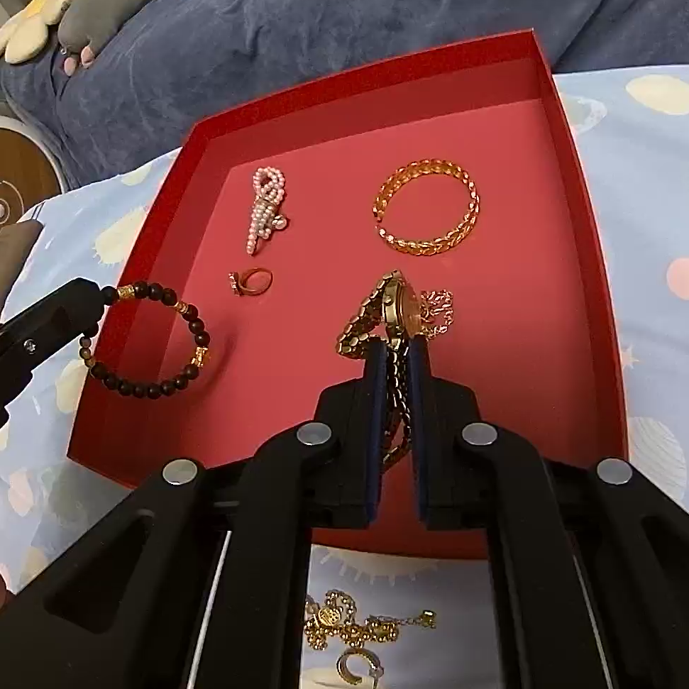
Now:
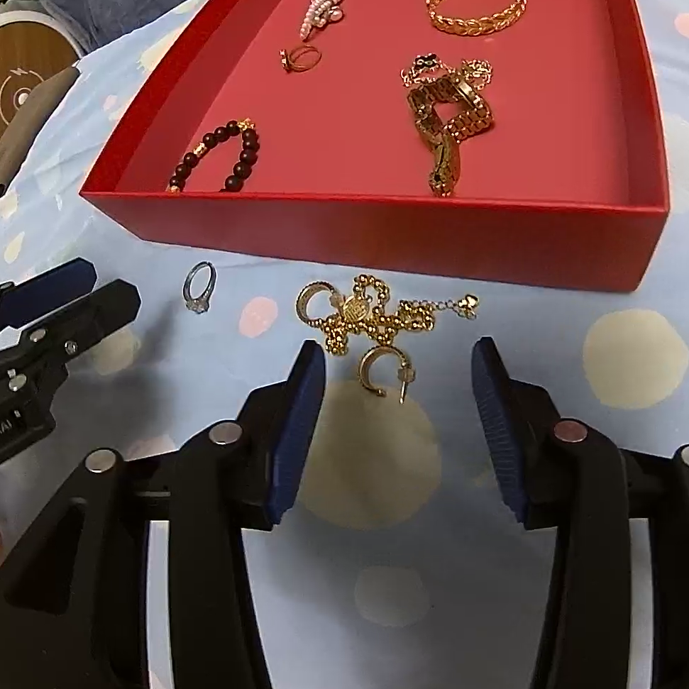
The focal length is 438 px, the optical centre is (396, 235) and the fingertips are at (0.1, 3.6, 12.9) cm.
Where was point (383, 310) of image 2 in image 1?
[353, 620]
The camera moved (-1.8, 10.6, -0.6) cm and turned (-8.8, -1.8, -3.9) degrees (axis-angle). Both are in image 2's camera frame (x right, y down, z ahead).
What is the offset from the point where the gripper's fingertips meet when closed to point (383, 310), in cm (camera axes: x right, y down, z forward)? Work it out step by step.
In image 1: (353, 620)
Lens distortion: too large to triangulate
Estimated depth: about 15.1 cm
Right of the camera = (x - centre x) * depth / focal length = (383 - 396) * 15.1 / 438 = -0.4 cm
Down from the camera = (y - centre y) * depth / focal length = (310 - 235) * 15.1 / 438 = 2.6 cm
Offset = (right, down, depth) - fingertips = (-0.4, 2.6, 15.1) - (0.1, 3.6, 12.9) = (-0.5, -1.0, 2.2) cm
Between the fingers? no
